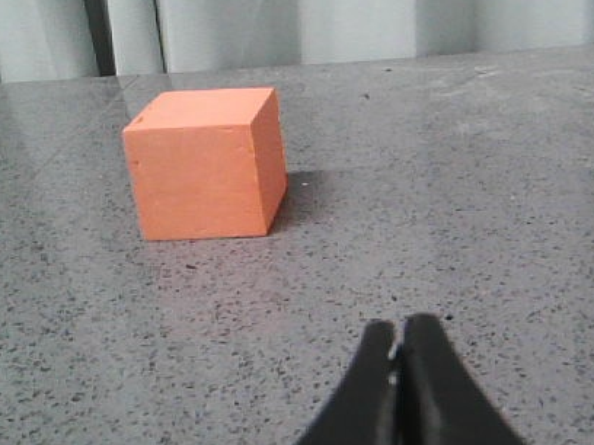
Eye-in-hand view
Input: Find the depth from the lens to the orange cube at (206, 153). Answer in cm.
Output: I'd estimate 33.7 cm.
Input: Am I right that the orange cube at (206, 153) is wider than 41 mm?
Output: yes
